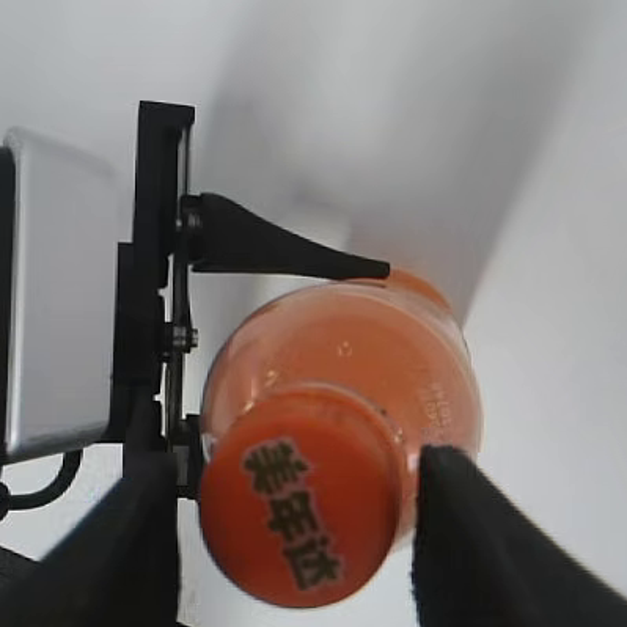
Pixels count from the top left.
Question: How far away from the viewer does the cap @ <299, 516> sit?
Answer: 0.11 m

